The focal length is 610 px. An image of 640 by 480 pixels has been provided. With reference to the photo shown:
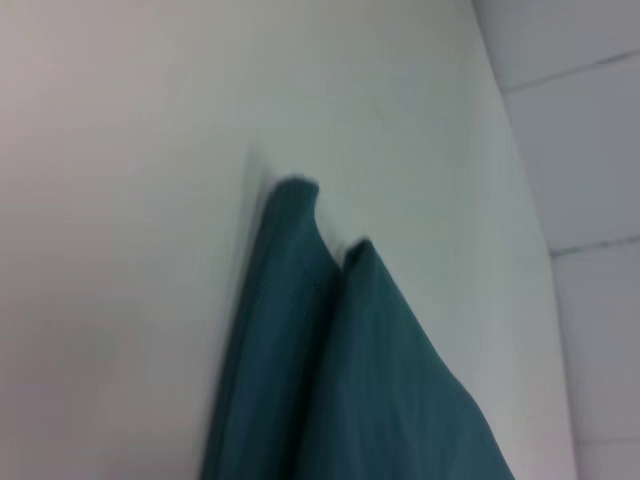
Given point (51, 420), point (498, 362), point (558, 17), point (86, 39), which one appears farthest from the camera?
point (558, 17)

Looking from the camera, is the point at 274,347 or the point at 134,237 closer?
the point at 134,237

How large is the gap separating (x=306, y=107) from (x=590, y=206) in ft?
3.202

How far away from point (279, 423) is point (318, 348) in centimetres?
4.3

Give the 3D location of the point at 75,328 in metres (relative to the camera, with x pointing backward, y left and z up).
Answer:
(-0.148, 0.057, -0.020)

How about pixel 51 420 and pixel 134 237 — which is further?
pixel 134 237

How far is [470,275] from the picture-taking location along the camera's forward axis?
549 mm

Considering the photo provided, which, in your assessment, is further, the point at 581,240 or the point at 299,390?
the point at 581,240

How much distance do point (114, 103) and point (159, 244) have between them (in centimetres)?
4.2

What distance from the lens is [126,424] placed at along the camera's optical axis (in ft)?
0.513

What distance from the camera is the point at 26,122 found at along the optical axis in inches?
5.78

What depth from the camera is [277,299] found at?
0.744 feet

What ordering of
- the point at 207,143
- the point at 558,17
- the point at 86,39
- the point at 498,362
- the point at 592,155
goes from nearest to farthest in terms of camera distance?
the point at 86,39 < the point at 207,143 < the point at 498,362 < the point at 558,17 < the point at 592,155

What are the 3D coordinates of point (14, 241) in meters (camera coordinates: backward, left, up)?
(-0.138, 0.067, 0.001)

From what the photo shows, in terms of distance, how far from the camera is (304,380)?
0.235 meters

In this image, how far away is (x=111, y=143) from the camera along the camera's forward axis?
17.1 cm

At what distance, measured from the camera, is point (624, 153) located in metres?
1.036

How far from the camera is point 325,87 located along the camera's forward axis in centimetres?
32.4

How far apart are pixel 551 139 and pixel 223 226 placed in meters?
0.954

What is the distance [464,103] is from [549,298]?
516mm

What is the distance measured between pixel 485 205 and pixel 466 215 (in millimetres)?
114

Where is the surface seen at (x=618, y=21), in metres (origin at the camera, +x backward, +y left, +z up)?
(-0.886, -0.439, 0.322)

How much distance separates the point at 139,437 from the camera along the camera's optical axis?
15.9 centimetres
